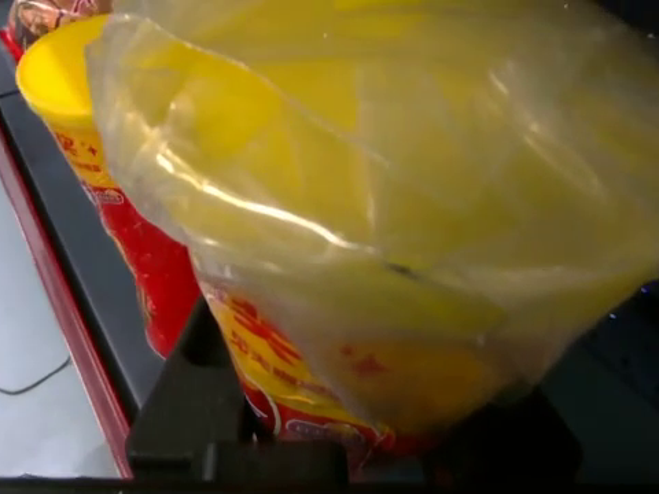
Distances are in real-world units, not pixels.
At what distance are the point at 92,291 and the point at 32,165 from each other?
0.177 m

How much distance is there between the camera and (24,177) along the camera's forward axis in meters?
0.409

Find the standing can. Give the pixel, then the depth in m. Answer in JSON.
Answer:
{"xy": [81, 146], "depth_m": 0.146}

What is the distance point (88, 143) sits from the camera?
144 mm

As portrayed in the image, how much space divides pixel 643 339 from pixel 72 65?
1.222 feet

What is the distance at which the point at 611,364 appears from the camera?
33.9cm

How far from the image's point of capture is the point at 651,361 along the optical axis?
32.3 centimetres

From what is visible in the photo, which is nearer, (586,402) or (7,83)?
(586,402)

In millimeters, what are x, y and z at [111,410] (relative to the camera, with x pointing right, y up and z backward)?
(-143, -108, -280)

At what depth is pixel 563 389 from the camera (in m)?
0.329

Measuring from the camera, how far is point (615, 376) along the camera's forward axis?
0.337 m

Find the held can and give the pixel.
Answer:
[400, 206]

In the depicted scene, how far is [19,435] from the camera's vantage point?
1.037 metres

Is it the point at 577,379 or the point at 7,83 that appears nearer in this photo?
the point at 577,379

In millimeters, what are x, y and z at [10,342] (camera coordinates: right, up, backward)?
(-865, -259, -1132)

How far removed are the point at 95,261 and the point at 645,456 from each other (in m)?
0.413

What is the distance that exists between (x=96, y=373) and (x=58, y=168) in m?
0.228

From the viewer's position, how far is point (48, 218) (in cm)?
37.9

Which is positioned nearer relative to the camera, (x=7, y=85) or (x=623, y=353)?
(x=623, y=353)
